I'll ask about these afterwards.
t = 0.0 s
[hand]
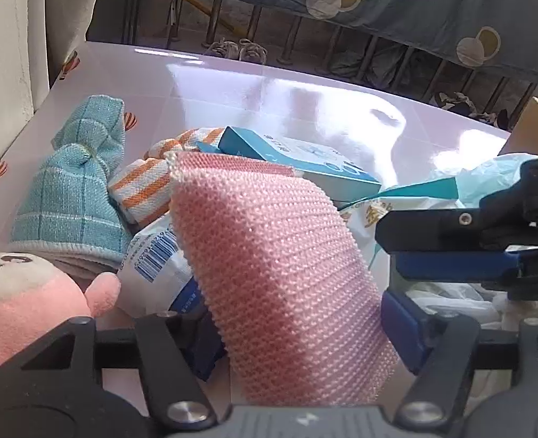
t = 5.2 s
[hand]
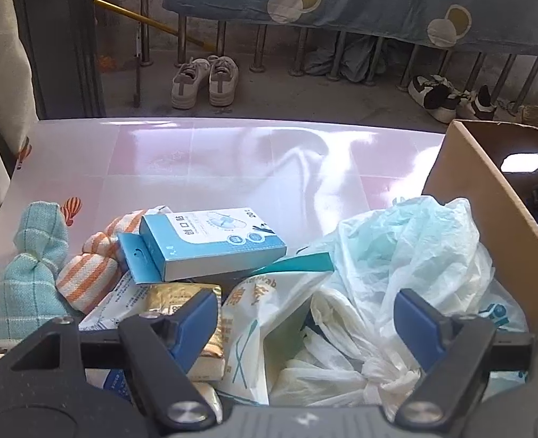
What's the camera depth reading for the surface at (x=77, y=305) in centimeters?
Its depth is about 29.2 cm.
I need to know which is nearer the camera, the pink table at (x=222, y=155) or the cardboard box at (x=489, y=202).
The cardboard box, it seems.
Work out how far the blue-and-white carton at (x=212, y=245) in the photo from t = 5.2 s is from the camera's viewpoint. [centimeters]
Estimated at 30.8 cm.
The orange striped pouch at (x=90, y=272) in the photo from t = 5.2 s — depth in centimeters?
It's about 30.3 cm away.
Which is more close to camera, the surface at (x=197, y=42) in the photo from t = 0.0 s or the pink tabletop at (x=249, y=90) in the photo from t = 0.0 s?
That's the pink tabletop at (x=249, y=90) in the photo from t = 0.0 s.
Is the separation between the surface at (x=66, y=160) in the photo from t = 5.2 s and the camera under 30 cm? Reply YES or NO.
NO.
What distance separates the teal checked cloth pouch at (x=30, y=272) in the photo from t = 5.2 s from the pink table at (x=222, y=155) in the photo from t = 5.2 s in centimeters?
Around 25.3 cm.
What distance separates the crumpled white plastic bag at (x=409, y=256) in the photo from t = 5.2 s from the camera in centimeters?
It's about 25.3 cm away.
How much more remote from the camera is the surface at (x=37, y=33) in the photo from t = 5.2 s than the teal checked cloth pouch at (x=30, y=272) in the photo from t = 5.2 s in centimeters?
20.8 cm farther.
